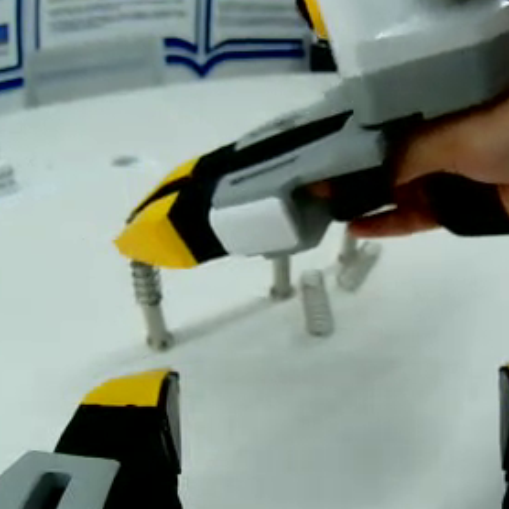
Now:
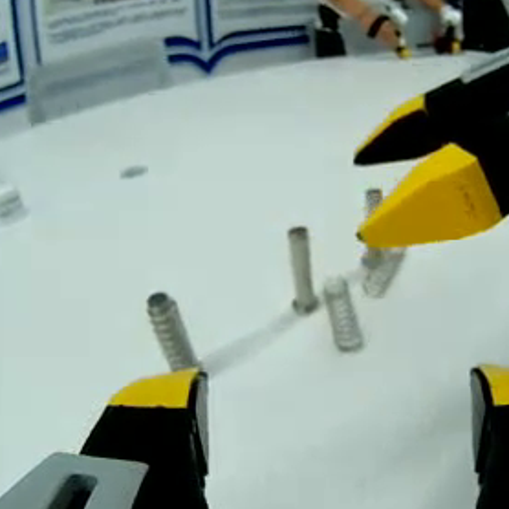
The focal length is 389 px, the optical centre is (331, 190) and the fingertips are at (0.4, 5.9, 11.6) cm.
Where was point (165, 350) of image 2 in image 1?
[143, 317]
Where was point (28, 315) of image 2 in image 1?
[9, 284]
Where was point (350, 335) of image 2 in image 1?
[322, 322]
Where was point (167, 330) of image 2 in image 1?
[148, 294]
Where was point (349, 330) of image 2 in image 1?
[322, 317]
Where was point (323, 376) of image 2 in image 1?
[294, 356]
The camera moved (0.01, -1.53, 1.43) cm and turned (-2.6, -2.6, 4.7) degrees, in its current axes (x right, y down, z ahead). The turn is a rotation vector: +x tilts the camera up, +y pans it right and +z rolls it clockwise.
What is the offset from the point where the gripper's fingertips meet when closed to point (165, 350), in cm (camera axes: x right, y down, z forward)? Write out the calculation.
Match in image 1: (143, 317)
Lens distortion: too large to triangulate
Depth ≈ 17.6 cm
Right of the camera ≈ -8.6 cm
Down from the camera ≈ 8.3 cm
Offset = (right, down, depth) - fingertips = (-8.6, 8.3, 17.6) - (0.4, 5.9, 11.6) = (-9.0, 2.4, 6.0) cm
Would the fingertips close on that exact spot? no
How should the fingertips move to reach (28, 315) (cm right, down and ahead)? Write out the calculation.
Match in image 1: (9, 284)
Lens distortion: too large to triangulate
Depth ≈ 21.7 cm
Right of the camera ≈ -23.0 cm
Down from the camera ≈ 9.5 cm
Offset = (right, down, depth) - fingertips = (-23.0, 9.5, 21.7) - (0.4, 5.9, 11.6) = (-23.4, 3.6, 10.1) cm
Would the fingertips close on that exact spot? no
